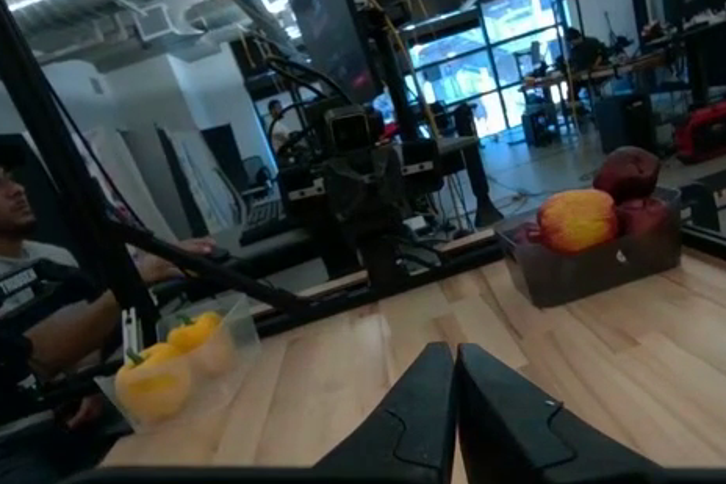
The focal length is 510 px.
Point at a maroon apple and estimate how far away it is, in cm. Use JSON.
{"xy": [628, 173], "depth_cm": 58.2}
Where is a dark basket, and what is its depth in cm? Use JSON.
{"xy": [557, 279], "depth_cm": 56.4}
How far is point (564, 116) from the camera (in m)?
4.914
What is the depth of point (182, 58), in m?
4.838
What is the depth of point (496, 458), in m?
0.075
